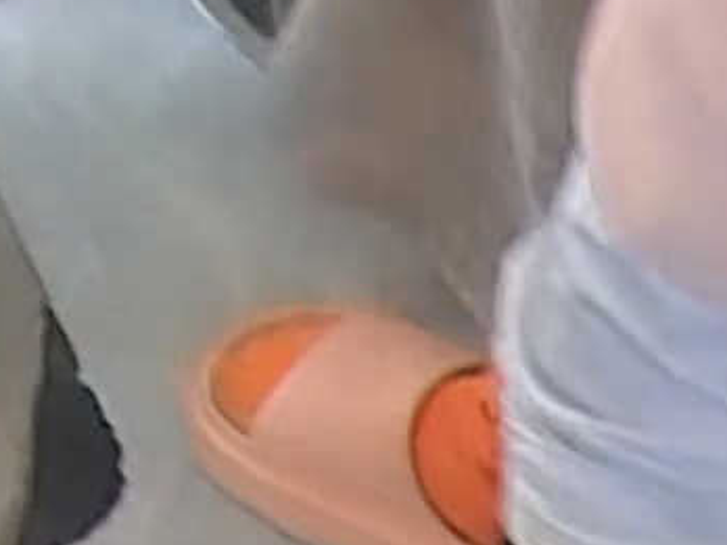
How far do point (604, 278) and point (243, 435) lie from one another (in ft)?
1.254

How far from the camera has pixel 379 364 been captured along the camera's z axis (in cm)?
70.6

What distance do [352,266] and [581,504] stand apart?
43.8 centimetres

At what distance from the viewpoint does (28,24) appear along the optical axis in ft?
3.129

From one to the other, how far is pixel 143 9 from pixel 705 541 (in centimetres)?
64.1

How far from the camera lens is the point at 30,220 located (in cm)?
86.4

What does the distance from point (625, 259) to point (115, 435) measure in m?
0.450

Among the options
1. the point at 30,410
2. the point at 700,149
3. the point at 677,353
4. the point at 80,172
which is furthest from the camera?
the point at 80,172

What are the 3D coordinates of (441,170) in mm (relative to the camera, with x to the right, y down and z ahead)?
(29, -38, 603)

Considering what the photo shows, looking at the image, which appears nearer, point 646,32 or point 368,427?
point 646,32

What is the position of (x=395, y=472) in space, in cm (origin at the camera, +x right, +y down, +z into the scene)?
(1.4, 8.6, 70.3)

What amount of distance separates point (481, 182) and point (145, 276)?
28.9cm

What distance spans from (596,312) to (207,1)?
0.475 meters

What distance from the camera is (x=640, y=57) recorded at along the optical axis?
333 millimetres

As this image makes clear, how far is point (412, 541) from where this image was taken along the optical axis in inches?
27.76

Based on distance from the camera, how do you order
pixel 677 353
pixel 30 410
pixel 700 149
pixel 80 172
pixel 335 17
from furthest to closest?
1. pixel 80 172
2. pixel 30 410
3. pixel 335 17
4. pixel 677 353
5. pixel 700 149

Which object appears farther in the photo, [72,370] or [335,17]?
[72,370]

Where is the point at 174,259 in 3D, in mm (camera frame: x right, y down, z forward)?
(-99, -7, 849)

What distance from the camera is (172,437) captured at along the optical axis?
0.769 m

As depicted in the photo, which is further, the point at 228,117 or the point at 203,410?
the point at 228,117

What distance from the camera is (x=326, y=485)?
717 mm

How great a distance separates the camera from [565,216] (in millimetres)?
389

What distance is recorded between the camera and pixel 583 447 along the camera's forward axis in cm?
39.6
